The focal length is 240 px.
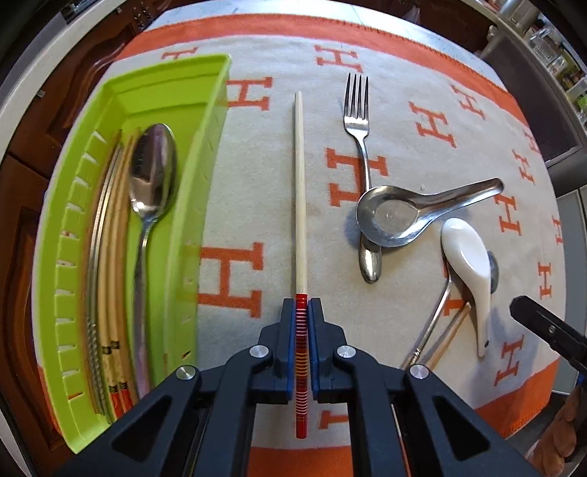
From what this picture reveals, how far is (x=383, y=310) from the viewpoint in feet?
0.45

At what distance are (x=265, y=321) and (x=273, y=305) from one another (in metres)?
0.01

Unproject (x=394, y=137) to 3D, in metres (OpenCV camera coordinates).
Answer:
(0.082, -0.083, 0.168)

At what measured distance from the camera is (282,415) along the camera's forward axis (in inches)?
4.71

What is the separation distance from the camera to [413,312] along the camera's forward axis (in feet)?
0.46

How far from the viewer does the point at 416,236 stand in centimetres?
14.3

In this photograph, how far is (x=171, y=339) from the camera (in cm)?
8.6

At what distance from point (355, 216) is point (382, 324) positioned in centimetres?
7.3

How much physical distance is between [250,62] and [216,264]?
0.620 ft

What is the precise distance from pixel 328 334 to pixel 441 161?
6.83 inches

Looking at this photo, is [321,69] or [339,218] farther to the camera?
[321,69]

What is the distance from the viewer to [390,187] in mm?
141

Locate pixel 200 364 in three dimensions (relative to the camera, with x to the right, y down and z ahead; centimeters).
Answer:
(-5.9, 7.8, 12.4)

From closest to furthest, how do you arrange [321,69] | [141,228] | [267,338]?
1. [267,338]
2. [141,228]
3. [321,69]

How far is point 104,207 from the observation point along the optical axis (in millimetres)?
133

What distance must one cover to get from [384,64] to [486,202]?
7.05 inches

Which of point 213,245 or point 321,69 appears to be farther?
point 321,69

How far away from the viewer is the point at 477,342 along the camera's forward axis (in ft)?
0.45

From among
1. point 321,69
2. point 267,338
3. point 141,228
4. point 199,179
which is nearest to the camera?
point 267,338

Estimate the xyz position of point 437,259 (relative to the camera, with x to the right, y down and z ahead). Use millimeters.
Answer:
(105, 15, 149)

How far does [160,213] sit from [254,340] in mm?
98

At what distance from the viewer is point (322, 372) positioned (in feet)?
0.23
